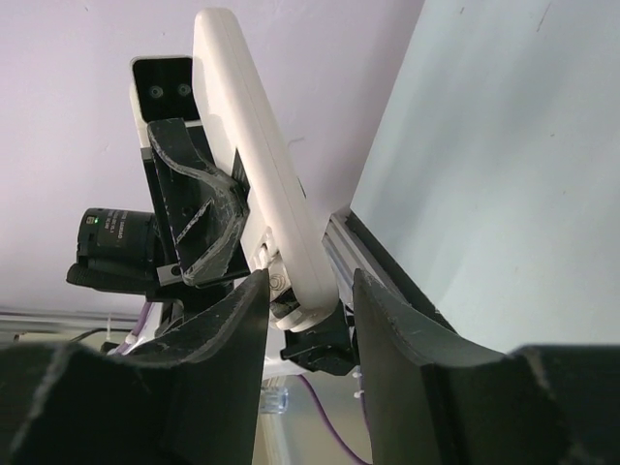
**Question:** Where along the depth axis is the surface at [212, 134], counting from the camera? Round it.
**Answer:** 17cm

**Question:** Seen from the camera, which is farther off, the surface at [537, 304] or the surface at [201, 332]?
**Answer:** the surface at [537, 304]

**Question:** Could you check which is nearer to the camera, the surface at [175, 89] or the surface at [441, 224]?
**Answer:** the surface at [175, 89]

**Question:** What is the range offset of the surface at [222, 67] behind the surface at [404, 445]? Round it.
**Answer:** 8cm

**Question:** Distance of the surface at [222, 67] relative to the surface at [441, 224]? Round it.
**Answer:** 37cm

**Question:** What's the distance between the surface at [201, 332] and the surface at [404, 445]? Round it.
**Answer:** 5cm

